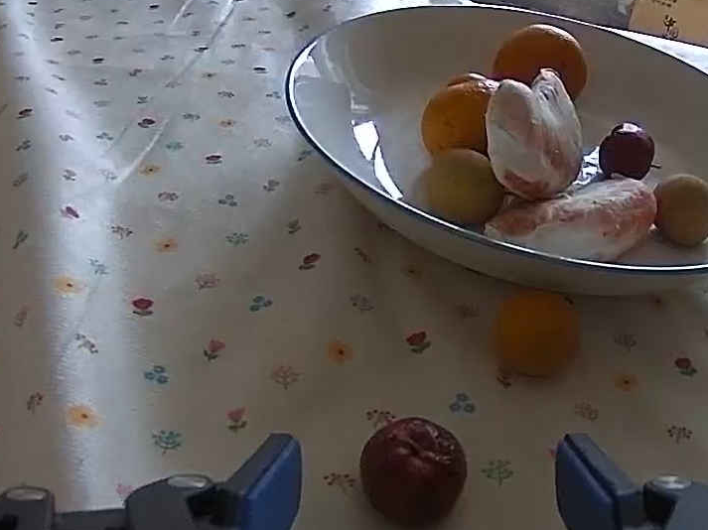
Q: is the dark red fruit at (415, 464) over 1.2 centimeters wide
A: Yes
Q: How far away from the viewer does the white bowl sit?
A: 30 centimeters
